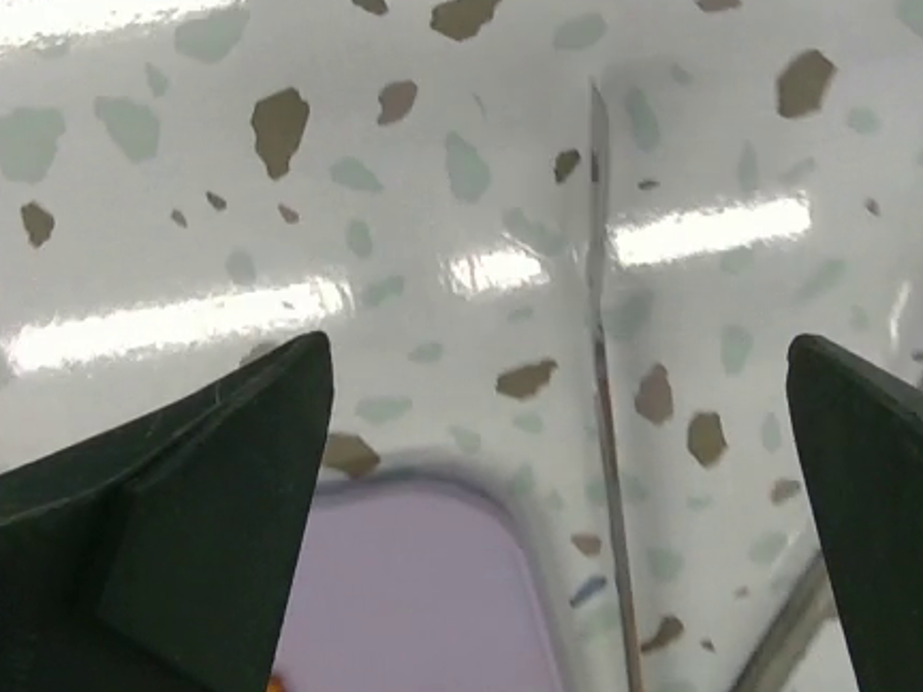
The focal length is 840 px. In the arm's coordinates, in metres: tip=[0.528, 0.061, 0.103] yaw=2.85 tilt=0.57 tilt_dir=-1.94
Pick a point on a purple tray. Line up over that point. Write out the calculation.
Purple tray: at (417, 641)
Spot straight below the gripper: (545, 219)
Error right in the picture ≈ -0.044 m
Error up in the picture ≈ -0.149 m
Picture right, in the arm's axes = (cos(yaw), sin(yaw)) = (cos(2.85), sin(2.85)) = (-0.958, 0.287)
Picture up, in the arm's axes = (-sin(yaw), cos(yaw)) = (-0.287, -0.958)
Move = error right · picture right + error up · picture up = -0.044 · (-0.958, 0.287) + (-0.149) · (-0.287, -0.958) = (0.085, 0.130) m
Goal = tip + move = (0.528, 0.061) + (0.085, 0.130) = (0.613, 0.191) m
Distance to move = √(0.085² + 0.130²) = 0.155 m
Lined up already (within 0.02 m)? 0.155 ≥ 0.02, so no
